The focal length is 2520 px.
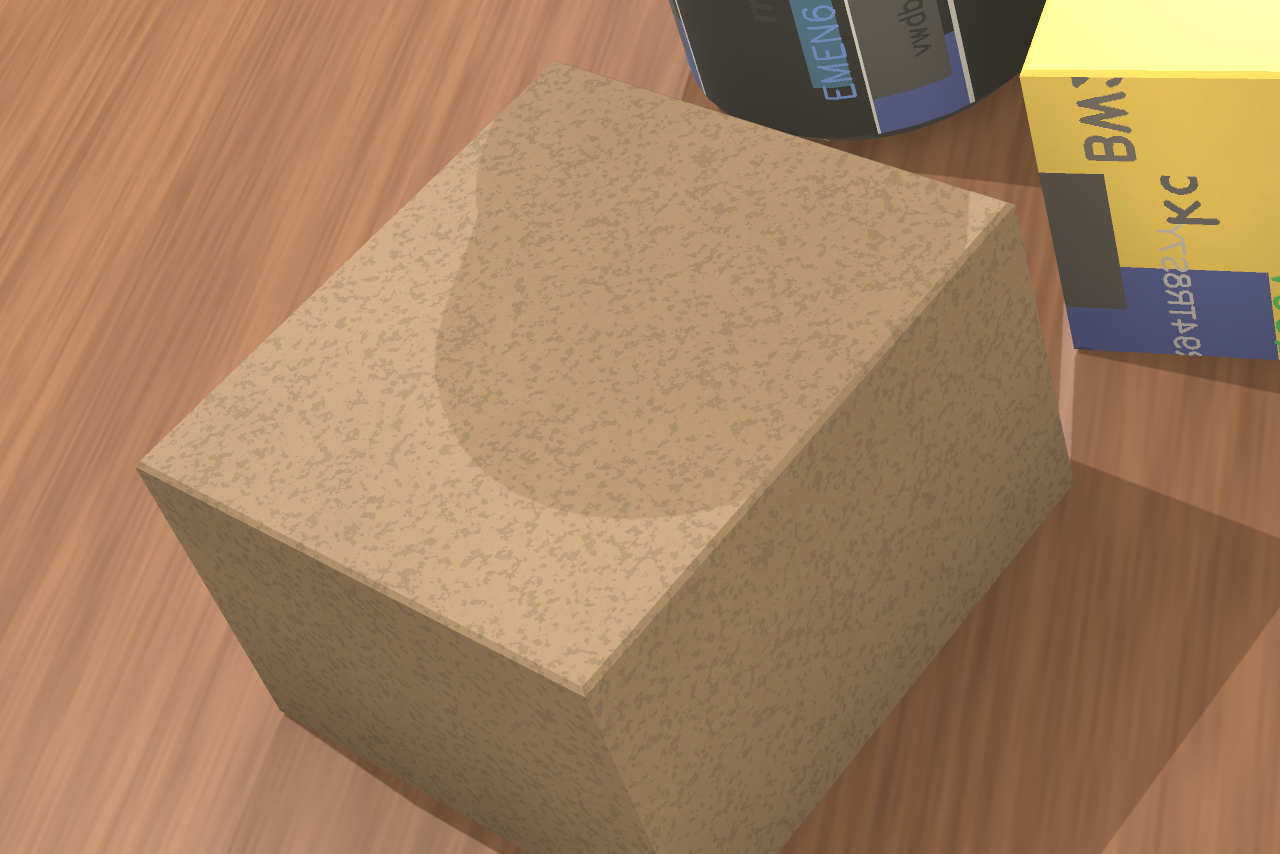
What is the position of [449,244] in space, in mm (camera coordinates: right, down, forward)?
(-30, -28, 394)

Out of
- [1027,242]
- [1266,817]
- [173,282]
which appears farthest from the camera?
[173,282]

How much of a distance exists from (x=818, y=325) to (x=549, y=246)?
0.050 m

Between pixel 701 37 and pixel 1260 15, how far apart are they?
127 millimetres

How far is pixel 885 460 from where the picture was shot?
0.362m

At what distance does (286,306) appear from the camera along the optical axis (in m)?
0.495

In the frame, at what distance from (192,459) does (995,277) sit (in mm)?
122

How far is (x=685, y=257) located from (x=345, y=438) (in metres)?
0.057

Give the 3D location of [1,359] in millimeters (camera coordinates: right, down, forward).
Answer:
(-128, -14, 507)

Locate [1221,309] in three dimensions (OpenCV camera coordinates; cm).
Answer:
(9.5, -1.9, 41.1)

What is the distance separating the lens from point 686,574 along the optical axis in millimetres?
334

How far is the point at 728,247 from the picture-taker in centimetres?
37.6

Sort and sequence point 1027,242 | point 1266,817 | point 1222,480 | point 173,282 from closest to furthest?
point 1266,817 < point 1222,480 < point 1027,242 < point 173,282

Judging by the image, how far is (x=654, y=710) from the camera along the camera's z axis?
33.7 centimetres

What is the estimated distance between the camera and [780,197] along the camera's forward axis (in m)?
0.381

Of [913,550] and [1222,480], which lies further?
[1222,480]

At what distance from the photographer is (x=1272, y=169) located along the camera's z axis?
1.265 feet

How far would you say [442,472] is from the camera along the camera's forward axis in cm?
35.9

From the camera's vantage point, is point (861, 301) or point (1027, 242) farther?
point (1027, 242)

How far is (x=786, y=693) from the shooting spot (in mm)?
362

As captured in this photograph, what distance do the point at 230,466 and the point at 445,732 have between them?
5.0 cm
